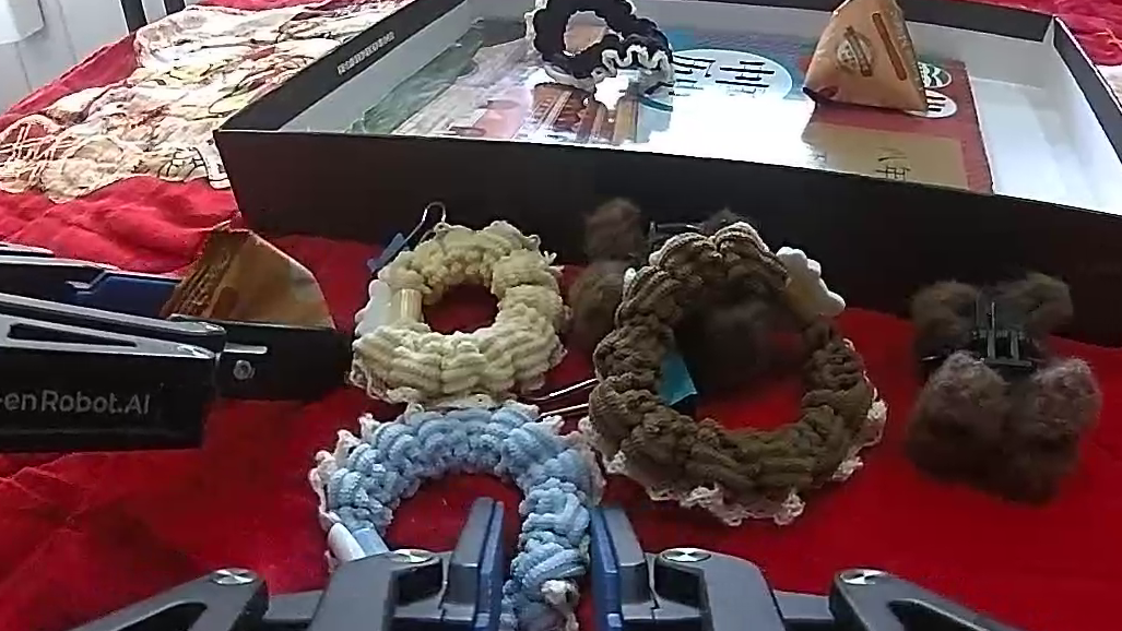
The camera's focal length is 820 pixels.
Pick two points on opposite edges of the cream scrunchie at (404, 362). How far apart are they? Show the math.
True span: about 5.7 cm
Edges: (358, 318), (565, 310)
Span in the image = sqrt((565 - 358)^2 + (318 - 310)^2) = 207 px
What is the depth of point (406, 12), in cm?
38.2
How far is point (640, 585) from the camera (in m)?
0.098
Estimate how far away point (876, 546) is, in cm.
15.8
